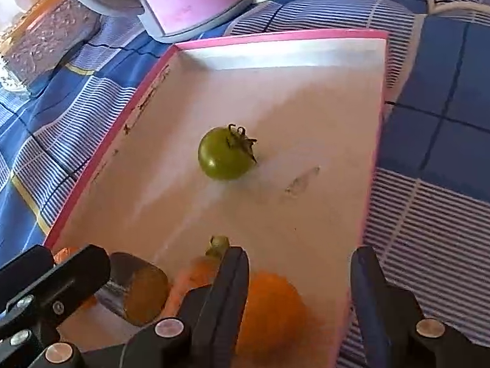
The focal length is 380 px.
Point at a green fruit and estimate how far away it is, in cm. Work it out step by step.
Pixel: (227, 156)
Edges: (197, 153), (252, 151)
Size in pixels = sqrt((252 - 197)^2 + (153 - 151)^2) = 55 px
Actual size: about 3.3 cm
Depth = focal length * actual size / size in pixels = 380 * 3.3 / 55 = 22.8 cm
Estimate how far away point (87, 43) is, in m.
0.487
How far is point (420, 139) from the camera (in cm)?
22.2
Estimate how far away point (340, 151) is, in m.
0.224
